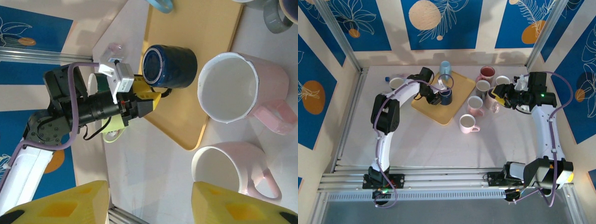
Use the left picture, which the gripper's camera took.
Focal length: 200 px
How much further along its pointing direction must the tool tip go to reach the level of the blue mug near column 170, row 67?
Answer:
12.0 inches.
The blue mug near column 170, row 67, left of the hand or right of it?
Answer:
Right.
